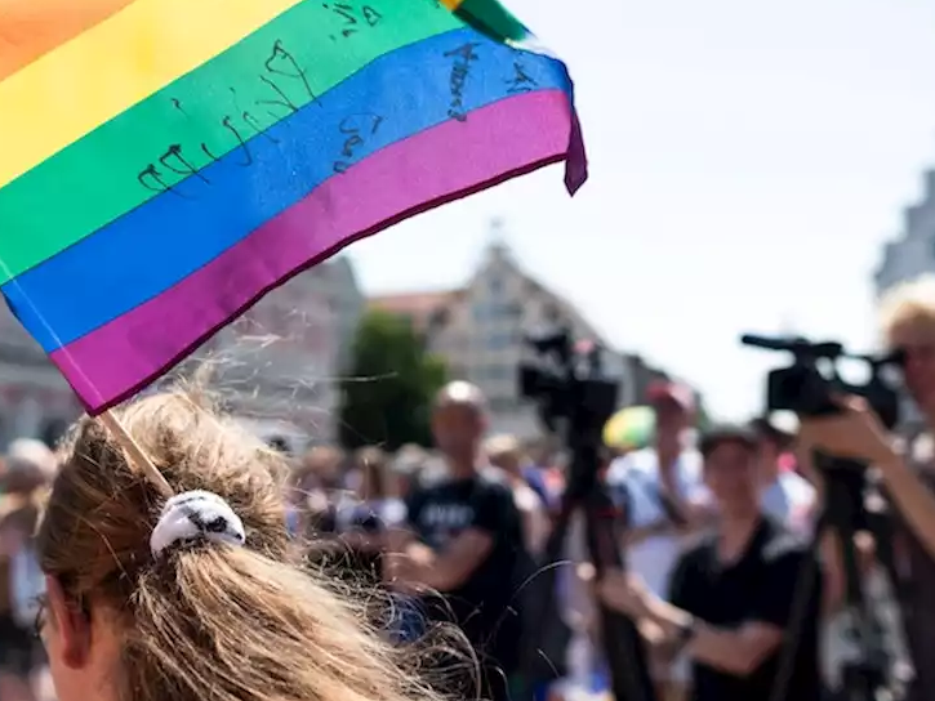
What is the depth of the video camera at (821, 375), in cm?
259.2
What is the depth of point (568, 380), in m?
3.406
